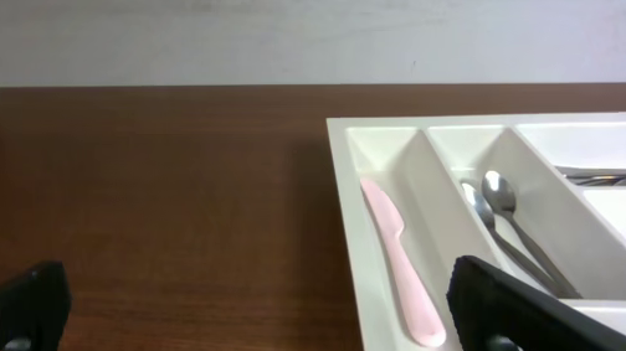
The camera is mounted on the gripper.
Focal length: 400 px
- tool-frame planar gripper move to the pink knife at (425, 324): 10.8 centimeters to the right, 15.4 centimeters down
